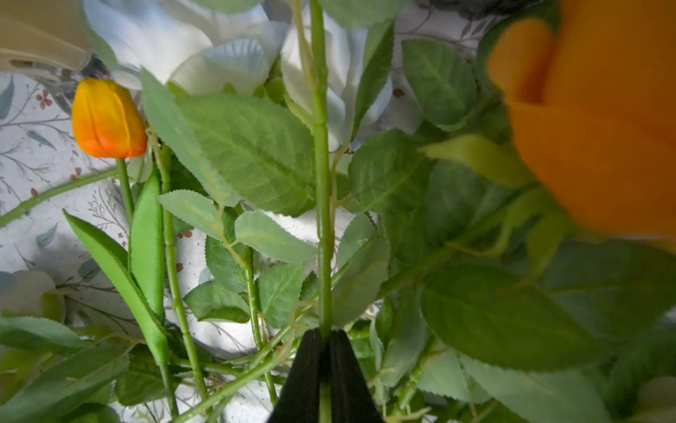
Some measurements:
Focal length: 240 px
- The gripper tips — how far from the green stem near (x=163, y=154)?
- 0.136 metres
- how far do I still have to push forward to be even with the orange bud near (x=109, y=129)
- 0.076 metres
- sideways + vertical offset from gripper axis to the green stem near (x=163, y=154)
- left 0.101 metres; up 0.050 metres
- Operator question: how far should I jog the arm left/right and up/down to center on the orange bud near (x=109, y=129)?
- left 0.127 metres; up 0.064 metres
